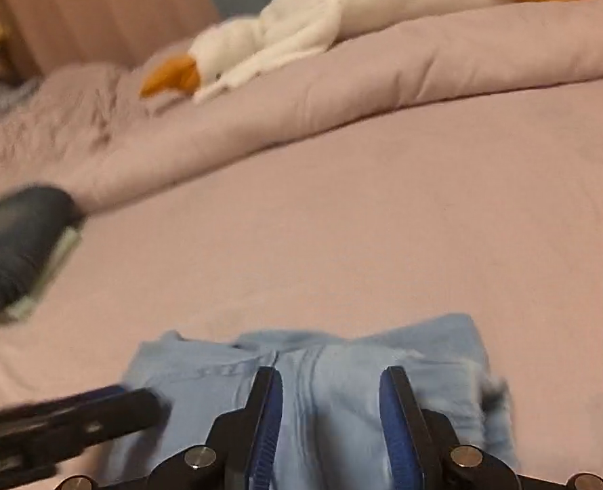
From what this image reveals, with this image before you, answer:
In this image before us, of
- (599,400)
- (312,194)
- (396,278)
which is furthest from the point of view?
(312,194)

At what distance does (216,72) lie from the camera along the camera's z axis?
0.713m

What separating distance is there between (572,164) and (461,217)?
11.6 centimetres

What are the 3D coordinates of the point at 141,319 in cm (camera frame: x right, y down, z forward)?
(-14.8, 6.7, 36.2)

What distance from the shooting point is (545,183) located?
0.949 feet

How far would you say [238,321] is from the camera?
0.308 metres

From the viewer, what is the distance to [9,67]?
1.263 metres

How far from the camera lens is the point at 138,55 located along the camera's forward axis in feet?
4.124

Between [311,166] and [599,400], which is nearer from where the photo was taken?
[599,400]

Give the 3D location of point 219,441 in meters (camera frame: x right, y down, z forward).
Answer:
(-0.018, 0.042, 0.082)

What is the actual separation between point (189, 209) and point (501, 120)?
369 millimetres

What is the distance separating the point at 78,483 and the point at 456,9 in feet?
2.225

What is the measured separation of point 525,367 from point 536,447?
0.152 feet

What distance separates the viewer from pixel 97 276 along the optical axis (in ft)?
1.541

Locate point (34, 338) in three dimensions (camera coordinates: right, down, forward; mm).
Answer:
(-324, 106, 422)

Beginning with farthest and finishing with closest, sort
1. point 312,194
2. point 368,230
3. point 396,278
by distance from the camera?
point 312,194, point 368,230, point 396,278

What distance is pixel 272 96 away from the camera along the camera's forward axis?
503 millimetres

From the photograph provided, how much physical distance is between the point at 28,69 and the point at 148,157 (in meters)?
1.261

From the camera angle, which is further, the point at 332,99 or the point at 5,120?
the point at 5,120

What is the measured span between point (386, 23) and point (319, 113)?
228mm

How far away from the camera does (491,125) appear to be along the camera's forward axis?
38.3cm

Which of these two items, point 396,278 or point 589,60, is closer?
point 396,278

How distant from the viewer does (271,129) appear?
1.630ft
